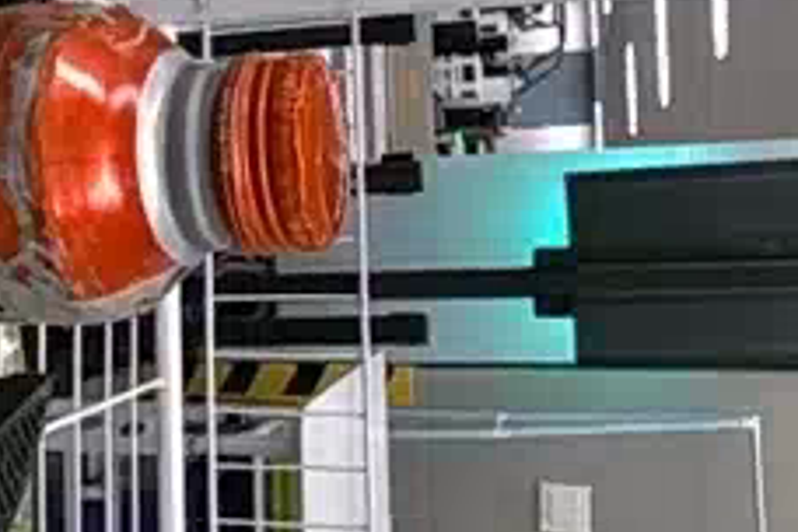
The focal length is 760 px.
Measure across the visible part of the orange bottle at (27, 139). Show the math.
Real span ≈ 5.9 cm
Edge pixels: (25, 5), (31, 320)
Span in the image = sqrt((31 - 25)^2 + (320 - 5)^2) = 315 px
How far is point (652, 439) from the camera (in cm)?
181.1
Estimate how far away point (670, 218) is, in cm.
120.8
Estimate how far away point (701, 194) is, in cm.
119.9
